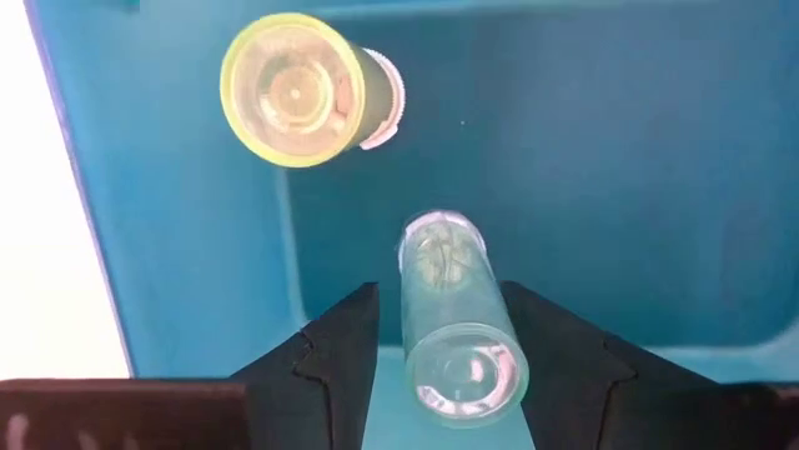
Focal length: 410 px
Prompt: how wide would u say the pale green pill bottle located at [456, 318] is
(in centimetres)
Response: About 2.2 centimetres

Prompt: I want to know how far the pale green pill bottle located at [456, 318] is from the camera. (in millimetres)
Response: About 77 millimetres

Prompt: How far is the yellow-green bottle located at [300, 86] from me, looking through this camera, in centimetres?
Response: About 6.0 centimetres

